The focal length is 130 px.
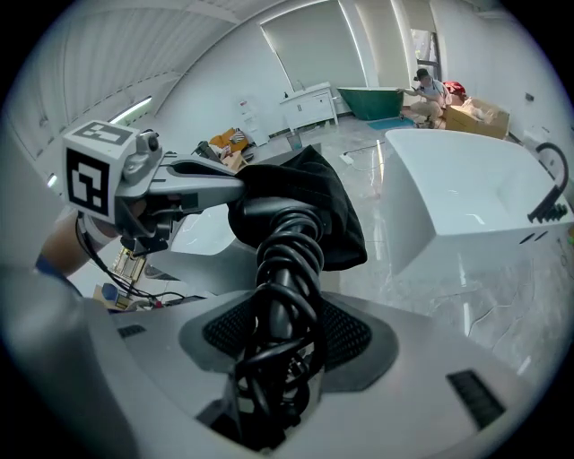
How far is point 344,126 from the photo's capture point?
83.60 inches

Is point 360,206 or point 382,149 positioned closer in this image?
point 360,206

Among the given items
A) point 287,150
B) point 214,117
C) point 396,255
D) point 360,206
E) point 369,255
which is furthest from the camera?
point 214,117

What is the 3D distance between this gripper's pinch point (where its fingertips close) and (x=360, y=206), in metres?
1.209

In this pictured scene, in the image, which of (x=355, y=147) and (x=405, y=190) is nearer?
(x=405, y=190)

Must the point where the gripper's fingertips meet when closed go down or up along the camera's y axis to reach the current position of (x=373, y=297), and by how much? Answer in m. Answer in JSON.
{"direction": "down", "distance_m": 0.396}

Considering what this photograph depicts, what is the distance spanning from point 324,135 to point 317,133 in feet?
0.831

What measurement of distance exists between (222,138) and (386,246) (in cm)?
437.8

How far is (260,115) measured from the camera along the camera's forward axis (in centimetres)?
277.9

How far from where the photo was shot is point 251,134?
300.1 centimetres

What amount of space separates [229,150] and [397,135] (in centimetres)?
347.9

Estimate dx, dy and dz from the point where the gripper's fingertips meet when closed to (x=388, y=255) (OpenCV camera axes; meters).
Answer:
(0.705, 0.153, 0.676)

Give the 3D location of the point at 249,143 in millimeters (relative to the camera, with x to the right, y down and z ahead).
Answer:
(-1077, -2395, 3503)

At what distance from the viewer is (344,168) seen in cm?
144.5

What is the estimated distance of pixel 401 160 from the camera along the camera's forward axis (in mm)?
482

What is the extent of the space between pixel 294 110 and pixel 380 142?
5.927 feet

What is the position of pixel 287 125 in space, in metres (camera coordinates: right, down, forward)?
(0.018, -2.556, 2.945)

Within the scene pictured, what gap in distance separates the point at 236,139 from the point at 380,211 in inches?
145.70

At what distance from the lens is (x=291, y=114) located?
2301 millimetres

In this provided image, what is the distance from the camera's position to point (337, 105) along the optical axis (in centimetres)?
229.5

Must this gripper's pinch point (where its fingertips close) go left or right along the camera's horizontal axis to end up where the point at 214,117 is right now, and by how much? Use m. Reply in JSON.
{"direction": "left", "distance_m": 1.963}

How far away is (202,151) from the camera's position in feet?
1.398

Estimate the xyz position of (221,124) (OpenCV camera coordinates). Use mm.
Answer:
(-1829, -2841, 3009)

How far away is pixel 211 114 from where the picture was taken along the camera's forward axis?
9.033 ft

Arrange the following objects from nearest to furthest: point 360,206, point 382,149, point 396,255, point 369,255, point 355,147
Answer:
point 396,255 → point 369,255 → point 360,206 → point 382,149 → point 355,147

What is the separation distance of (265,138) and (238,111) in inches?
40.44

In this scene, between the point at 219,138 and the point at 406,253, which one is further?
the point at 219,138
